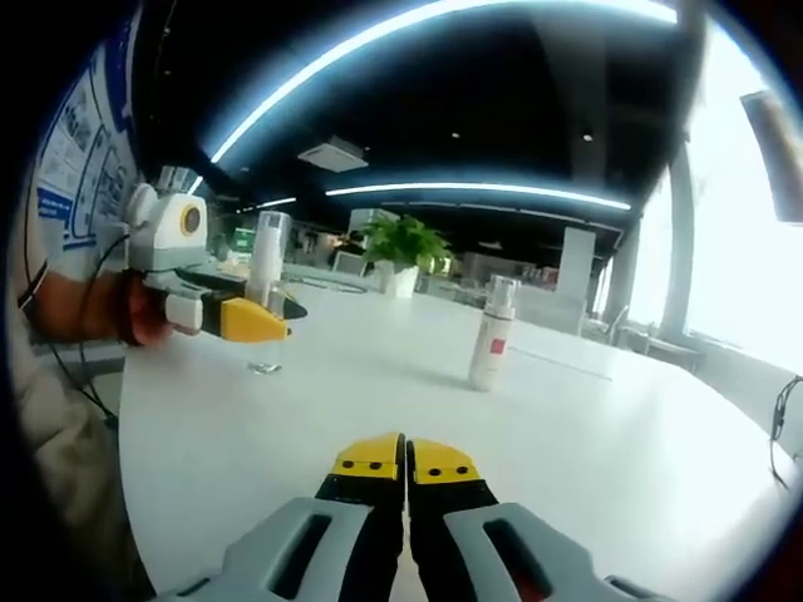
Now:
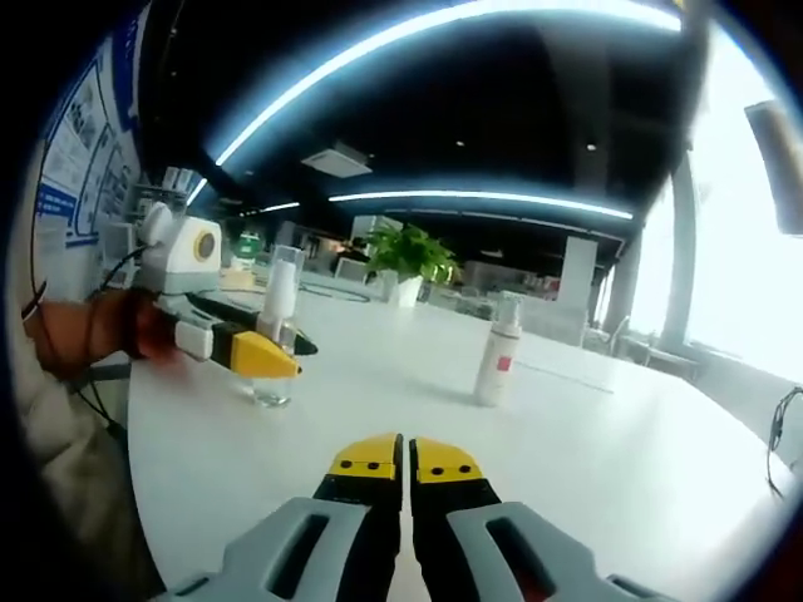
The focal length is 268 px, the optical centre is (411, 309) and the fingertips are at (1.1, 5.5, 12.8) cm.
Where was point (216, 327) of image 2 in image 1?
[205, 297]
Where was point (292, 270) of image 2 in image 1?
[278, 234]
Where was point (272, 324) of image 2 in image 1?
[261, 290]
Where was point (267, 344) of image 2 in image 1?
[256, 308]
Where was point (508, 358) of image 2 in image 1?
[502, 340]
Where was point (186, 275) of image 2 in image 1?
[173, 250]
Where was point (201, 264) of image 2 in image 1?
[187, 238]
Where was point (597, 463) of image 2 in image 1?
[595, 452]
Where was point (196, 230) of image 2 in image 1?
[181, 205]
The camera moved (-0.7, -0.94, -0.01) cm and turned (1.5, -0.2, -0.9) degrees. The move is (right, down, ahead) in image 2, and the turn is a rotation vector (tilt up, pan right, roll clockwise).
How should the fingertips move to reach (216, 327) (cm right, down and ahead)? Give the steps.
In image 1: (205, 297)
Lens distortion: too large to triangulate
Depth by eye ≈ 14.7 cm
Right of the camera ≈ -13.3 cm
Down from the camera ≈ 1.3 cm
Offset = (right, down, depth) − fingertips = (-13.3, 1.3, 14.7) − (1.1, 5.5, 12.8) = (-14.4, -4.2, 1.9) cm
Between the fingers? no
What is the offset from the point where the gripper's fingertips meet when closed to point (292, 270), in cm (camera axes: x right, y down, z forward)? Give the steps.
In image 1: (278, 234)
Lens distortion: too large to triangulate
Depth by eye ≈ 17.4 cm
Right of the camera ≈ -8.3 cm
Down from the camera ≈ -2.8 cm
Offset = (right, down, depth) − fingertips = (-8.3, -2.8, 17.4) − (1.1, 5.5, 12.8) = (-9.4, -8.3, 4.6) cm
Between the fingers? no
